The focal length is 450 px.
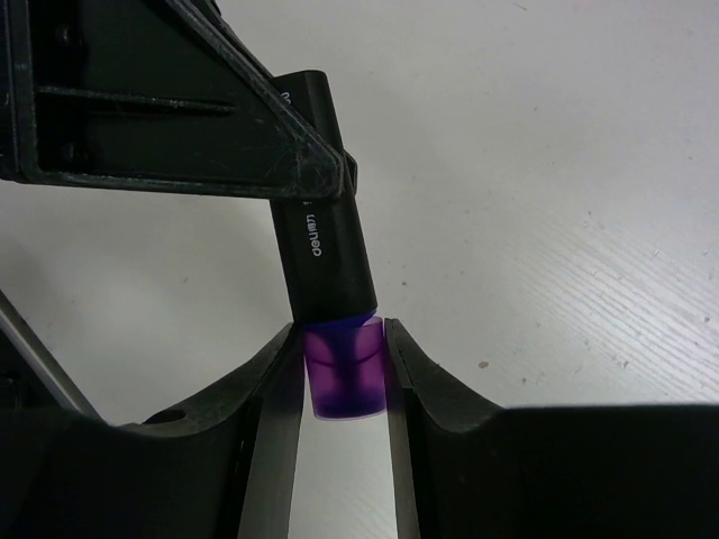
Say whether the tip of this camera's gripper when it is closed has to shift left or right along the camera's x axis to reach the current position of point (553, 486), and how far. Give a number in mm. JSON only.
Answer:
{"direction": "right", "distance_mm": 18}

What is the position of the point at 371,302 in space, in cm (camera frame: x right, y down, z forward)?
(0.3, 0.9, 13.7)

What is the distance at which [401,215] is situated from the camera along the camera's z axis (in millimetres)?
301

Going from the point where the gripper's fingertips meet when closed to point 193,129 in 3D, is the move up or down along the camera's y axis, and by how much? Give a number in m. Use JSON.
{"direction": "up", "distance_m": 0.059}

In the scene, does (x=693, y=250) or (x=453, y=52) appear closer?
(x=693, y=250)

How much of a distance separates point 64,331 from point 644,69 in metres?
0.456

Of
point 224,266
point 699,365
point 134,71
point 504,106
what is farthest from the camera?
point 224,266

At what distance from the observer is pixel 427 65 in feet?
1.051

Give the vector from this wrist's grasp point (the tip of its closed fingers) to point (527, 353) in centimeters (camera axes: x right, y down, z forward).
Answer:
(10.5, 2.9, 11.6)

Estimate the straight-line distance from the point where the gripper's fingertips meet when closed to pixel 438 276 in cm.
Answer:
14.9

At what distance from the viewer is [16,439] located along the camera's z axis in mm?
33

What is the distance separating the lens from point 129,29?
4.68 inches

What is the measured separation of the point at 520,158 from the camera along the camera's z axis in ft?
0.953

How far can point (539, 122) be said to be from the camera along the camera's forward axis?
293 mm

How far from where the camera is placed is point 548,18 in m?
0.307

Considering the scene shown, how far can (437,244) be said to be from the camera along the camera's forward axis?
292mm

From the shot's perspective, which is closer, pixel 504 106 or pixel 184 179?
pixel 184 179

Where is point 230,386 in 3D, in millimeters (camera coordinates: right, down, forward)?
(-27, 23, 91)

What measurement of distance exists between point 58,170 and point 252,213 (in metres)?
0.211

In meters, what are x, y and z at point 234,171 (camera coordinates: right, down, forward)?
(-0.036, -0.028, 0.124)

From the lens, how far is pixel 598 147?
11.05 inches

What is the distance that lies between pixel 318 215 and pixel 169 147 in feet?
0.150

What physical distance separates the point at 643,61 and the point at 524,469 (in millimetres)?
342

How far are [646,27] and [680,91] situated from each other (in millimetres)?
51

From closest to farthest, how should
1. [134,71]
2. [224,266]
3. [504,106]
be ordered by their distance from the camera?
1. [134,71]
2. [504,106]
3. [224,266]

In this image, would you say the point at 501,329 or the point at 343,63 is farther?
the point at 343,63

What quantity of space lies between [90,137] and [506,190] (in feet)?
0.781
